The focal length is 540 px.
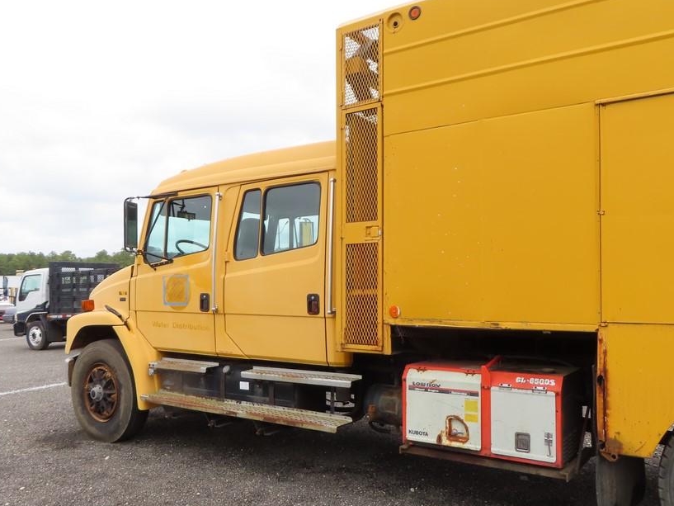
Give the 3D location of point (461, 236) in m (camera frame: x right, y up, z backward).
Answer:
(0.78, 0.10, -3.40)

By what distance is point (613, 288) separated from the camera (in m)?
2.94

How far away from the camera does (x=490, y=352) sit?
12.8ft

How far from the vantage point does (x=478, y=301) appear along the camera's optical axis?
3313mm

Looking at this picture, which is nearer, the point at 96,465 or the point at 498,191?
the point at 498,191

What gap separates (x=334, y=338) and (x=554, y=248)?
175cm

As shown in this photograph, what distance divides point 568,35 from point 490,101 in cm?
54

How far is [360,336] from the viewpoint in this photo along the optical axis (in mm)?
3857

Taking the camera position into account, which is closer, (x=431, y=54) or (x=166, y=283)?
(x=431, y=54)

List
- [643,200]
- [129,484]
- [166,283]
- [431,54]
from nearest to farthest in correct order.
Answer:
1. [643,200]
2. [431,54]
3. [129,484]
4. [166,283]

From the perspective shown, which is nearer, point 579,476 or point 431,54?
point 431,54

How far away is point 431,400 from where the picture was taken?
3.54 meters

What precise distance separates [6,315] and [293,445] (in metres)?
26.6

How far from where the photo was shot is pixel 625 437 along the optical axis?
9.55 feet

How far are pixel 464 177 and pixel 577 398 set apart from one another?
1.56 m

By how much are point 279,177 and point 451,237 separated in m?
1.84

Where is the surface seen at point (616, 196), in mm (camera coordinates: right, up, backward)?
(1516, 302, -2958)

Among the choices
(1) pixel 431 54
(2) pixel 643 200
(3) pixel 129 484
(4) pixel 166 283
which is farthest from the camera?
(4) pixel 166 283

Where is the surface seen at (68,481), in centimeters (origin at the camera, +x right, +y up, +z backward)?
(-224, -191, -441)

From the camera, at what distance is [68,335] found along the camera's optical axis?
600cm

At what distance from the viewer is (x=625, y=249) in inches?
115

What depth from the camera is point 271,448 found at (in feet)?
17.3

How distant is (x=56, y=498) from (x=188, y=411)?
5.81 ft
